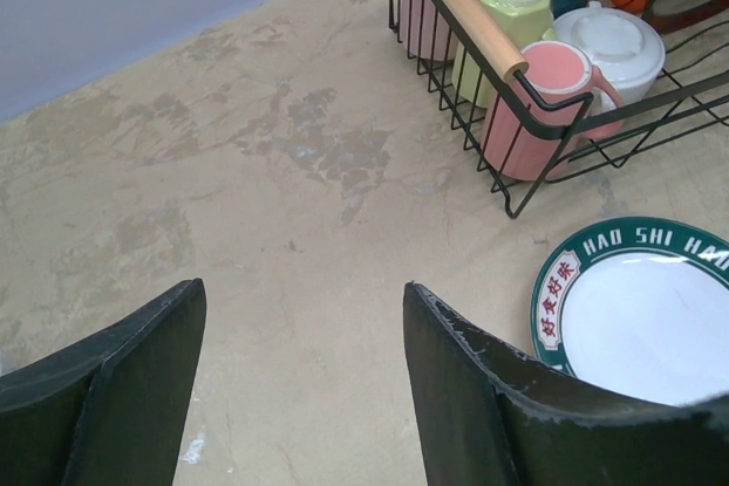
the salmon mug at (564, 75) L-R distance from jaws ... 18.9 cm right
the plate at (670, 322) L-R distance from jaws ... 28.3 cm right
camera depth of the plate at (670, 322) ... 40.2 cm
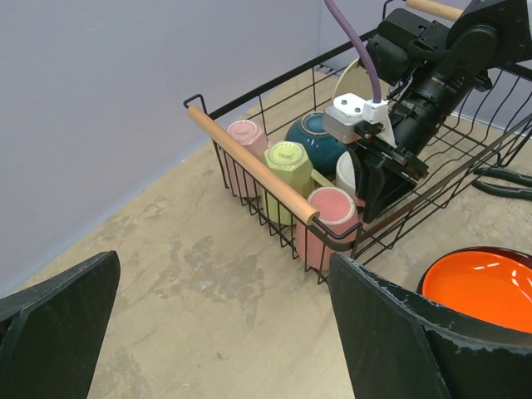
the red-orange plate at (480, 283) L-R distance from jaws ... 30.8 cm right
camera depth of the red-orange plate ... 44.3 cm
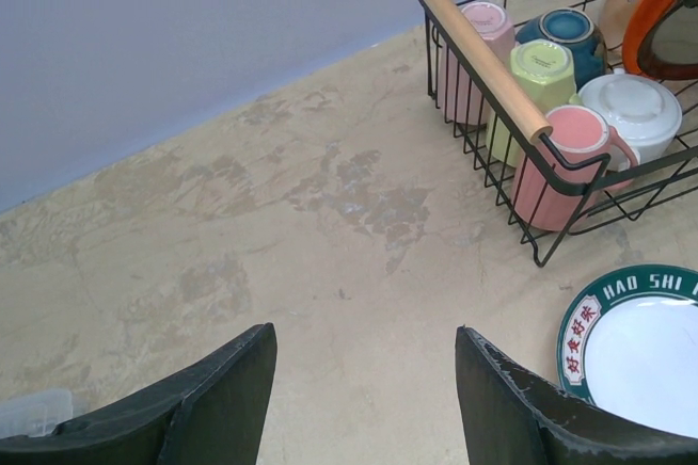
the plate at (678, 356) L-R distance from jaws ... 27.0 cm right
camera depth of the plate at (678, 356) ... 41.1 cm
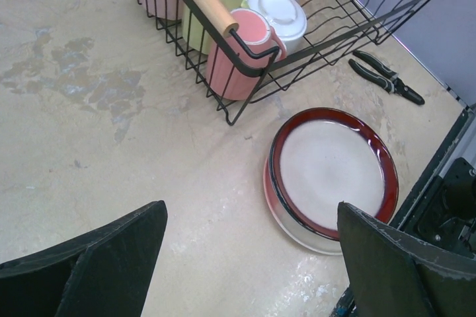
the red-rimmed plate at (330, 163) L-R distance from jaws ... 10.5 cm right
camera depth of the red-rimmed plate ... 42.7 cm
